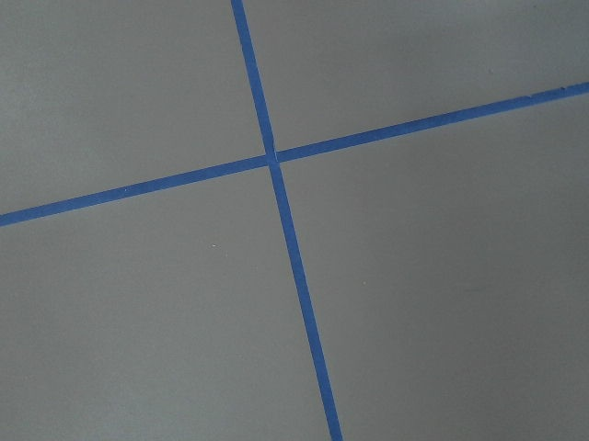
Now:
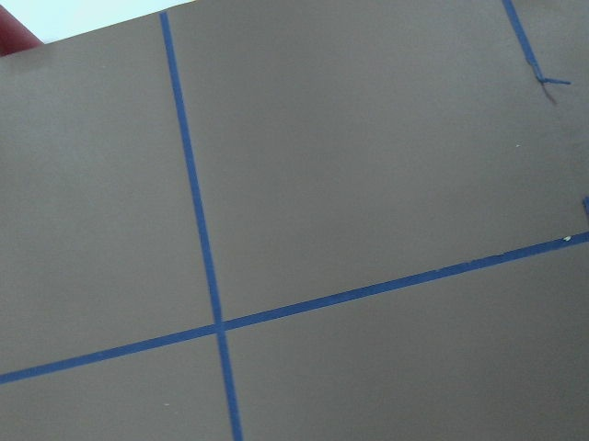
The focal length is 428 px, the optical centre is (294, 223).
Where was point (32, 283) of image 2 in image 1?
[30, 103]
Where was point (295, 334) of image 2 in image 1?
[364, 167]
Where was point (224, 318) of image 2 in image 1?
[278, 148]
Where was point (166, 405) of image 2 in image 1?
[211, 247]
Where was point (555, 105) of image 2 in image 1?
out of view
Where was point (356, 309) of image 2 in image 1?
[436, 138]
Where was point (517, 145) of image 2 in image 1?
out of view
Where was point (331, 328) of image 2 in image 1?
[407, 160]
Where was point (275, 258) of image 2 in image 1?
[340, 77]
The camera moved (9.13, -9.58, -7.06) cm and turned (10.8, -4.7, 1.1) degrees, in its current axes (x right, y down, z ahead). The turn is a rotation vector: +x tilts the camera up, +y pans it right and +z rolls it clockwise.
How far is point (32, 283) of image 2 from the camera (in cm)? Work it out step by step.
In image 1: (30, 103)
Lens distortion: small
Without the rotation = (30, 103) rotated by (-10.8, 4.7, -1.1) degrees = (82, 194)
Parallax in y = 194 - 283 = -89 px
Pixels from centre = 194 - 223 = -29 px
Depth = (focal length * move down - pixels from centre * move ahead) / parallax = (428 * (-9.58) - (-29) * (-7.06)) / (-89) = (-4100.24 - 204.74) / (-89) = -4304.98 / (-89) = 48.4 cm
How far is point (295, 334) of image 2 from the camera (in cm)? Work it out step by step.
In image 1: (364, 167)
Lens distortion: small
Without the rotation = (364, 167) rotated by (-10.8, 4.7, -1.1) degrees = (400, 246)
Parallax in x = 400 - 295 = 105 px
Pixels from centre = 400 - 294 = 106 px
Depth = (focal length * move right - pixels from centre * move ahead) / parallax = (428 * 9.13 - 106 * (-7.06)) / 105 = (3907.64 - (-748.36)) / 105 = 4656 / 105 = 44.3 cm
